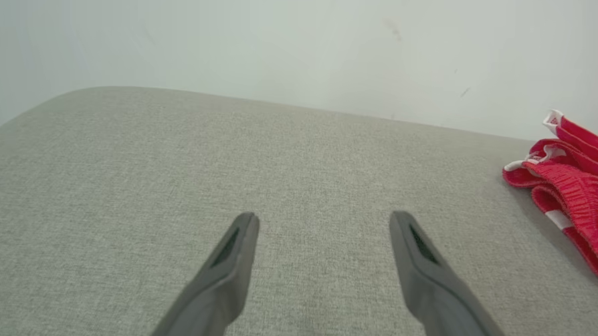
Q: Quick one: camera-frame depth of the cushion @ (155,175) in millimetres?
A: 259
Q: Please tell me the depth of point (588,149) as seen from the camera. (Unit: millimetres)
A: 236
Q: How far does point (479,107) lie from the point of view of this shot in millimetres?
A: 607
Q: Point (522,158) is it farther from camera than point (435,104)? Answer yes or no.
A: no
